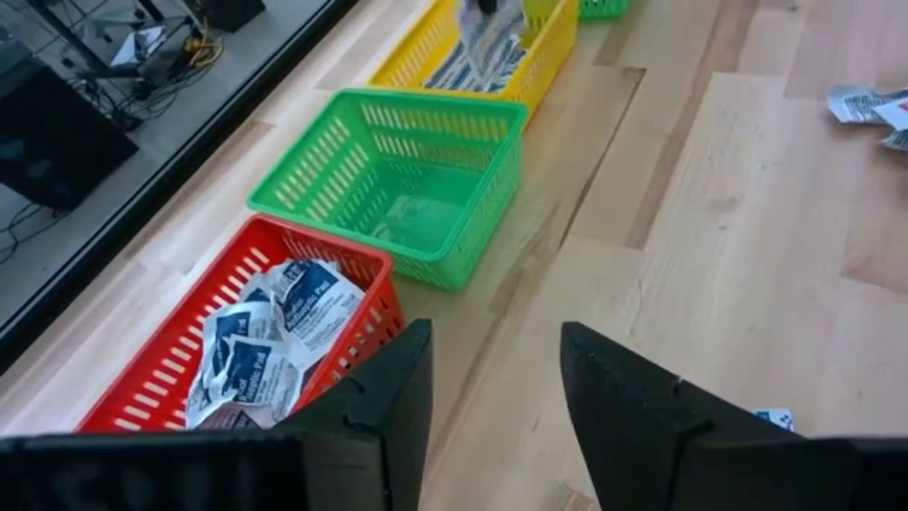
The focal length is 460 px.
Q1. For a grab at the centre of this view, which way would the grab be too far relative to the white packet at pixel (x=853, y=101), left or right?
A1. left

Q2. If you pan a magnifier upward starting at the photo's bottom edge, which of the white packet at pixel (x=853, y=101) or the knuckle bandage packet at pixel (x=273, y=334) does it pass over first?
A2. the knuckle bandage packet

Q3. If this image were projected onto a thin translucent screen, which side of the knuckle bandage packet at pixel (x=273, y=334) would the white packet at pixel (x=853, y=101) seem to be on, left or right, to someone standing beside the projector?
A3. right

